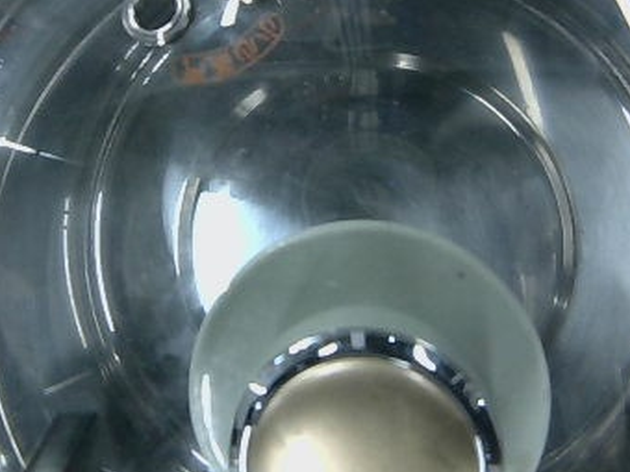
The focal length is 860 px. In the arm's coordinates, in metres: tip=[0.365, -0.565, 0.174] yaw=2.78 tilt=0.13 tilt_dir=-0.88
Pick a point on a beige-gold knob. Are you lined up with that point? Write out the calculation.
Beige-gold knob: at (365, 463)
Spot straight below the gripper: (358, 432)
Offset right in the picture ≈ 0.002 m
Offset up in the picture ≈ 0.004 m
Picture right, in the arm's axes = (cos(yaw), sin(yaw)) = (cos(2.78), sin(2.78)) = (-0.935, 0.354)
Picture up, in the arm's axes = (-sin(yaw), cos(yaw)) = (-0.354, -0.935)
Move = offset right × picture right + offset up × picture up = 0.002 × (-0.935, 0.354) + 0.004 × (-0.354, -0.935) = (-0.003, -0.003) m
New position = tip + move = (0.365, -0.565) + (-0.003, -0.003) = (0.362, -0.568) m
Distance to move = √((-0.003)² + (-0.003)²) = 0.004 m
Lined up (within 0.02 m)? 0.004 < 0.02, so yes
